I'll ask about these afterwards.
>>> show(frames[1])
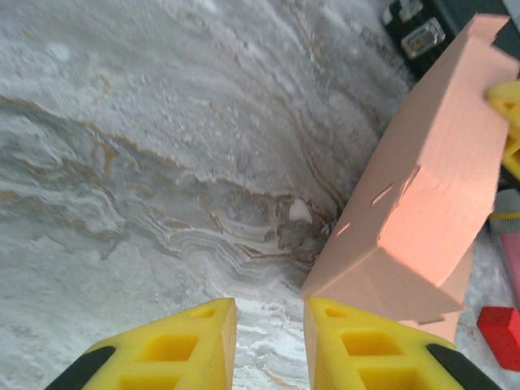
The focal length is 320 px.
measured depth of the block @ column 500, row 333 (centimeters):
32
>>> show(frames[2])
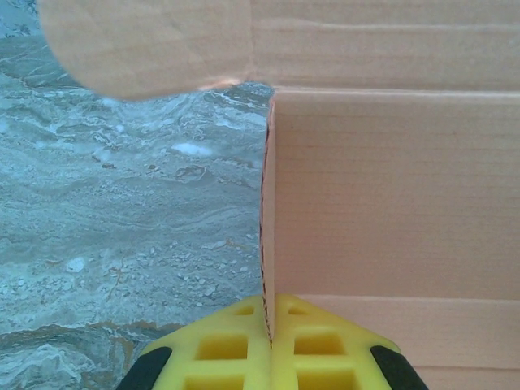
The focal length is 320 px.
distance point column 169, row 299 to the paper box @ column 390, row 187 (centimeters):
13
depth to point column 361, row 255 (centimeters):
11
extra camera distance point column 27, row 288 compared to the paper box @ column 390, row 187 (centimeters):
8
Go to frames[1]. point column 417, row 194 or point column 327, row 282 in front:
point column 417, row 194
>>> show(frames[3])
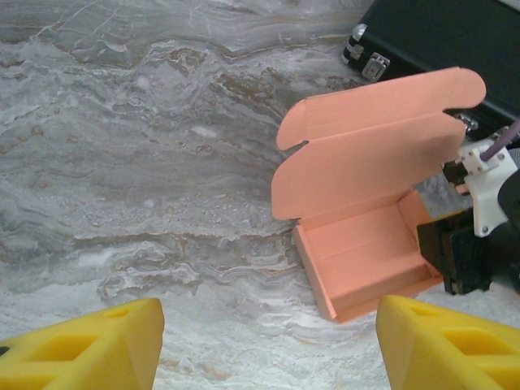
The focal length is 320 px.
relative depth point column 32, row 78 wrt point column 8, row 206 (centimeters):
6
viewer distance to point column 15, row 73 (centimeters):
41
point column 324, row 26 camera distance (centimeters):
50
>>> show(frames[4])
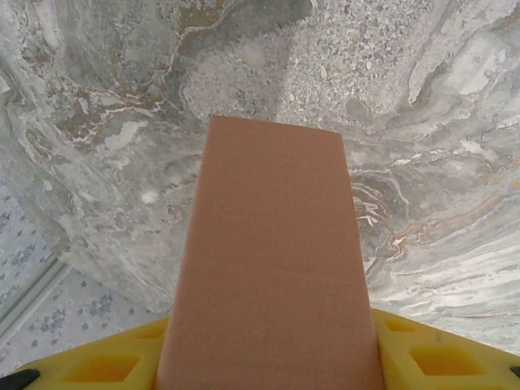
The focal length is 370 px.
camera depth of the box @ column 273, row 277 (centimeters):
8
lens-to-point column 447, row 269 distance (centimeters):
22
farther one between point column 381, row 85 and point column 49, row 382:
point column 381, row 85
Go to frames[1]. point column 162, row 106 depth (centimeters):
20
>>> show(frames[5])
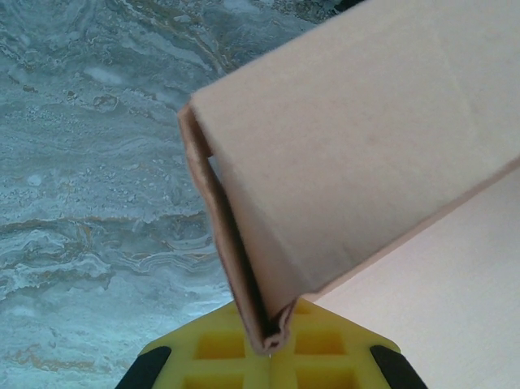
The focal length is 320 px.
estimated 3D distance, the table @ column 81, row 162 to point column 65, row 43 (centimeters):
11
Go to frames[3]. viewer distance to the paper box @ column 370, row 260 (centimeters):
37
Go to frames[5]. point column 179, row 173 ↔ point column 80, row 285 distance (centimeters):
14
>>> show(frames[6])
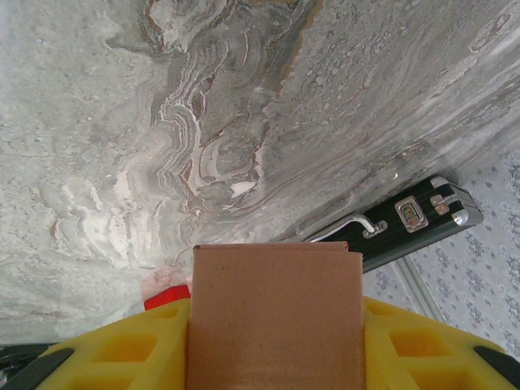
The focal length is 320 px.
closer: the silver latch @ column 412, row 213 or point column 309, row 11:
point column 309, row 11
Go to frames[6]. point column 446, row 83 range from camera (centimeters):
19
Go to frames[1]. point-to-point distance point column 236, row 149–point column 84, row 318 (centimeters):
13
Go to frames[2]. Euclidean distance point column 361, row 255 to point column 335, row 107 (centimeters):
6
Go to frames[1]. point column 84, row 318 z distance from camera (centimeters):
15
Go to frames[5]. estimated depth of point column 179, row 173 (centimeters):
31
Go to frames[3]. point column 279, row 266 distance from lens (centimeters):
36
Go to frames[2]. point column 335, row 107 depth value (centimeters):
8
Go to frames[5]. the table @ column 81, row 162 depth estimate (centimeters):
29
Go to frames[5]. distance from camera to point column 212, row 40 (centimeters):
32
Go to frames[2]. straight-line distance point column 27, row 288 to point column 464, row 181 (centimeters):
22
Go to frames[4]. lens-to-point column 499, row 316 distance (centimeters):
23
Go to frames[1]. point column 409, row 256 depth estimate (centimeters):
13
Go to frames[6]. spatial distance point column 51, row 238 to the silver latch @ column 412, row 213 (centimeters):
37
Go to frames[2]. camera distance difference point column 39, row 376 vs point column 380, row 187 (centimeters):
6
